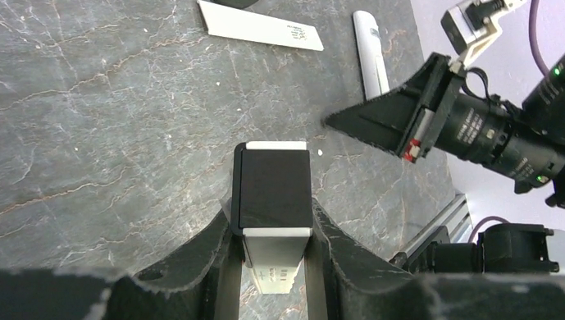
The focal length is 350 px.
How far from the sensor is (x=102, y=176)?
0.622ft

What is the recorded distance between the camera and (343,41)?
1.469 feet

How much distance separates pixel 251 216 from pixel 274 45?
0.266m

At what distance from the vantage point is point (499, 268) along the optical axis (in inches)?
17.17

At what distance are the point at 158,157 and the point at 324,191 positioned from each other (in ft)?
0.602

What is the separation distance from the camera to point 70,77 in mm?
186

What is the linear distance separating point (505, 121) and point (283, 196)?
29.1 centimetres

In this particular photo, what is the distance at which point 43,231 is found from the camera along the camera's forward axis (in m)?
0.165

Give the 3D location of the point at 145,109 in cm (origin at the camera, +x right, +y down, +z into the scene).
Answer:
(-8.5, -3.1, 21.7)

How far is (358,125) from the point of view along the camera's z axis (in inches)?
13.87

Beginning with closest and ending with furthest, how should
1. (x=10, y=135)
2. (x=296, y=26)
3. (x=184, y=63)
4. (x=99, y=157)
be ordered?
(x=10, y=135), (x=99, y=157), (x=184, y=63), (x=296, y=26)

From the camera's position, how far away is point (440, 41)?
2.462 feet

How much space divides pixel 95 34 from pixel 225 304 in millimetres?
186

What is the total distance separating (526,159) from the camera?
0.305 m

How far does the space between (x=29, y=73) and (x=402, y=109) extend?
0.955 feet

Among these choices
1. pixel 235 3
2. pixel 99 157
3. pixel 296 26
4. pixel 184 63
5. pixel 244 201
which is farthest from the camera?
pixel 296 26

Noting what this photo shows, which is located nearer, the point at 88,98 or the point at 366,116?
the point at 88,98

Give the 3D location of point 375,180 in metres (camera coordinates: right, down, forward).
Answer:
(0.118, 0.026, 0.448)

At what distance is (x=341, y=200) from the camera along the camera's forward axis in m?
0.376

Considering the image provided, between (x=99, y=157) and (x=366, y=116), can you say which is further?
(x=366, y=116)

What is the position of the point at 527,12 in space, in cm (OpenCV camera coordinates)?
(45.9, -27.6, 65.9)

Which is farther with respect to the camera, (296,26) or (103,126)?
(296,26)

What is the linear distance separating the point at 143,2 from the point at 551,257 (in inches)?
19.74
